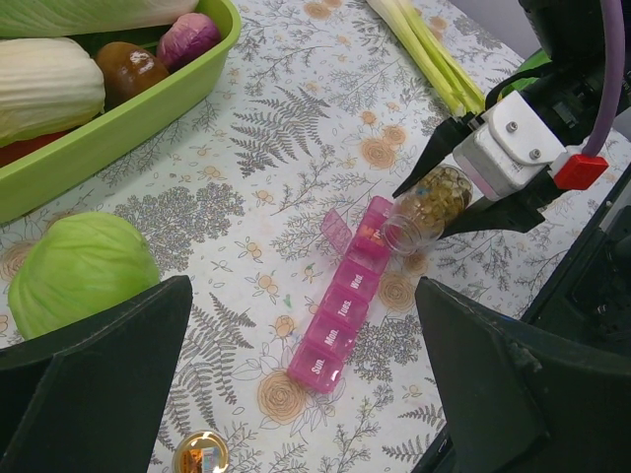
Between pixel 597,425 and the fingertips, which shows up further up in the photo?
The fingertips
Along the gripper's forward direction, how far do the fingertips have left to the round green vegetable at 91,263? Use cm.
5.7 centimeters
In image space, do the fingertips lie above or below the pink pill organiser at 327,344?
Above
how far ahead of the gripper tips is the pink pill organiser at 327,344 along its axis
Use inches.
2.1 inches
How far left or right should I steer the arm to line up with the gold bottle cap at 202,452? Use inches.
Left: 2.9 inches
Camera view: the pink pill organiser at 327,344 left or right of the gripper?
Right
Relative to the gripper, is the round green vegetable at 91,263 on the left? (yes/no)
Yes
